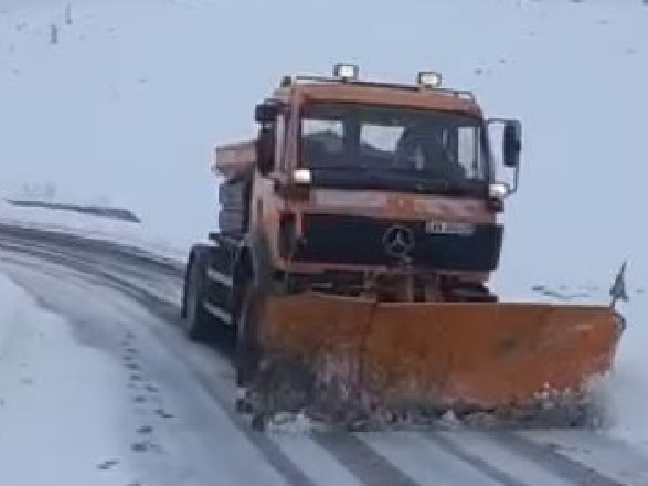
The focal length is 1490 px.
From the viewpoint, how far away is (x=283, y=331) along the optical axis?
1008 centimetres

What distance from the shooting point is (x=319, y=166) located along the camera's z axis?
444 inches

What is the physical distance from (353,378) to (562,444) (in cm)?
148

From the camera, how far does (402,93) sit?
11926 mm

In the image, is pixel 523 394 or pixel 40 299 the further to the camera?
pixel 40 299

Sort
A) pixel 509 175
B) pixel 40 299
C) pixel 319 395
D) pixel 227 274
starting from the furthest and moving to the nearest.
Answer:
pixel 509 175, pixel 40 299, pixel 227 274, pixel 319 395

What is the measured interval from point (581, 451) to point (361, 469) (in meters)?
1.54

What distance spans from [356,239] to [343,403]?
55.4 inches

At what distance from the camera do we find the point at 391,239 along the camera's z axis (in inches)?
433

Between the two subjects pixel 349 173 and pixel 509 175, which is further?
pixel 509 175

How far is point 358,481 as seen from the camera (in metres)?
8.42

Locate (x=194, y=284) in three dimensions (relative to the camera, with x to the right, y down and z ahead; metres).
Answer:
(-1.27, 0.41, 14.65)

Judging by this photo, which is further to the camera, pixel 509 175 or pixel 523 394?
pixel 509 175

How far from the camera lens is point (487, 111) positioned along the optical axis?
43205 mm

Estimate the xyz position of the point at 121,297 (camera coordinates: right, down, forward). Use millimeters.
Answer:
(-2385, 645, 17589)

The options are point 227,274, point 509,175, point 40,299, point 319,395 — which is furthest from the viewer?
point 509,175

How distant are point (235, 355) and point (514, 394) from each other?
3404 mm

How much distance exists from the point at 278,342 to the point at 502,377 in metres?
1.60

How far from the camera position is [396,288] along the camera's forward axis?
36.3ft

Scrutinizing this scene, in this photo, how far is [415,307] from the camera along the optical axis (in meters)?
10.2

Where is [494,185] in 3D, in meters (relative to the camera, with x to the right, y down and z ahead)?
(1.30, -0.44, 11.40)

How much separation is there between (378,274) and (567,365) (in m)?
1.55

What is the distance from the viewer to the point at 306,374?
10054 mm
